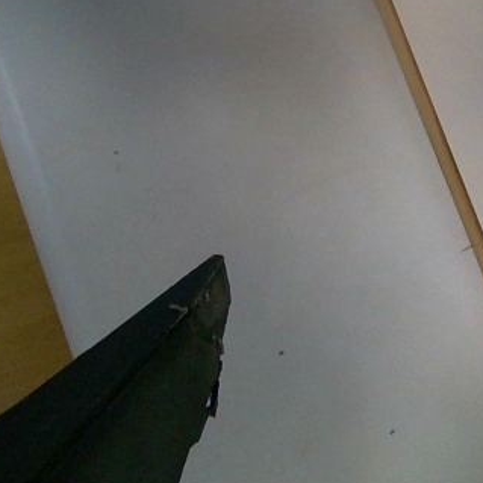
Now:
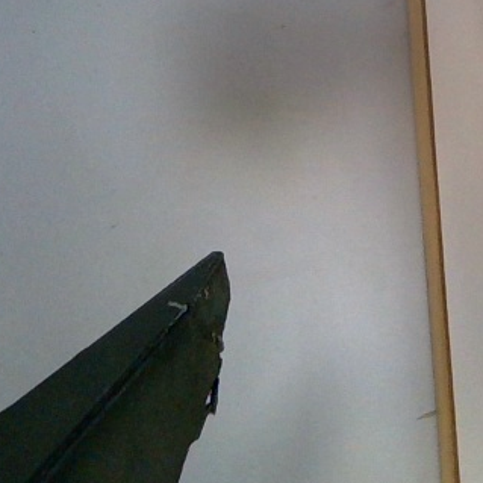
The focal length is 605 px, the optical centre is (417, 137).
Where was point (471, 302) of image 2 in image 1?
[472, 151]
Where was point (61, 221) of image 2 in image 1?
[195, 168]
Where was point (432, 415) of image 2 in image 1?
[469, 248]
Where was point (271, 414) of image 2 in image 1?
[365, 265]
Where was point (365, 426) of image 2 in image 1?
[427, 262]
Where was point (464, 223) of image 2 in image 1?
[452, 103]
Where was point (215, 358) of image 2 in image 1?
on the gripper
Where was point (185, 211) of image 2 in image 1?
[268, 145]
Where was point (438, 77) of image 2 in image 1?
[405, 17]
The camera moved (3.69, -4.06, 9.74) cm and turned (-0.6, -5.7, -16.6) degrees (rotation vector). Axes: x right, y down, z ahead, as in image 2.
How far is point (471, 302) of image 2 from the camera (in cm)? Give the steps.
Same point in image 1: (472, 151)
Lens distortion: small
Corrected for the turn = (472, 151) rotated by (0.6, 5.7, 16.6) degrees = (527, 169)
Parallax in y = 169 - 302 = -133 px
Pixels from centre = 169 - 137 = 32 px
Depth = (focal length * move down - pixels from centre * move ahead) / parallax = (605 * (-4.06) - 32 * 9.74) / (-133) = (-2456.3 - 311.68) / (-133) = -2767.98 / (-133) = 20.8 cm
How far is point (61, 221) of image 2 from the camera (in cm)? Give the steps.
Same point in image 1: (195, 168)
Lens distortion: small
Corrected for the turn = (195, 168) rotated by (0.6, 5.7, 16.6) degrees = (262, 107)
Parallax in x = 262 - 61 = 201 px
Pixels from centre = 262 - 417 = -155 px
Depth = (focal length * move right - pixels from centre * move ahead) / parallax = (605 * 3.69 - (-155) * 9.74) / 201 = (2232.45 - (-1509.7)) / 201 = 3742.15 / 201 = 18.6 cm
